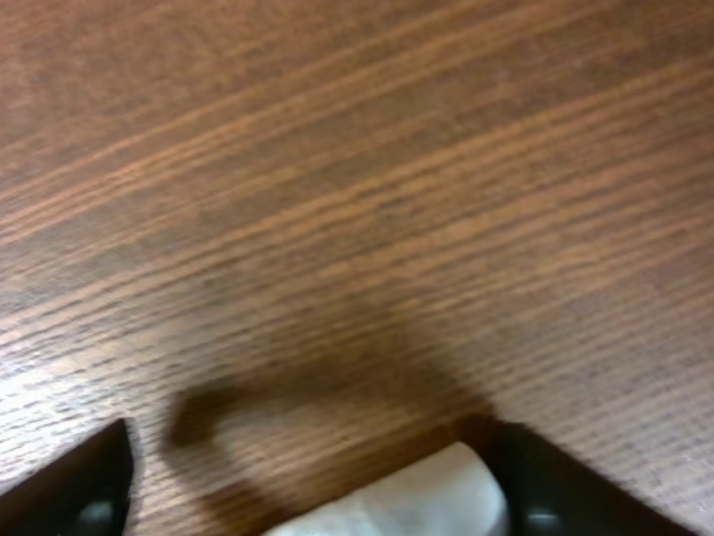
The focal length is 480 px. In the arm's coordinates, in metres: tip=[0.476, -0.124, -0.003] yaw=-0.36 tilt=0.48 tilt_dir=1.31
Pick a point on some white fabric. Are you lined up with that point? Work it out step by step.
White fabric: at (438, 499)
Spot straight below the gripper: (326, 433)
Gap right in the picture: about 0.021 m
Gap up in the picture: about -0.008 m
Picture right, in the arm's axes = (cos(yaw), sin(yaw)) = (cos(-0.36), sin(-0.36)) = (0.936, -0.352)
Picture up, in the arm's axes = (-sin(yaw), cos(yaw)) = (0.352, 0.936)
Move = gap right * picture right + gap up * picture up = 0.021 * (0.936, -0.352) + (-0.008) * (0.352, 0.936) = (0.017, -0.015) m
Goal = tip + move = (0.476, -0.124) + (0.017, -0.015) = (0.493, -0.139) m
Distance to move = sqrt(0.017^2 + (-0.015)^2) = 0.023 m
Lined up (within 0.02 m)? 0.023 >= 0.02, so no
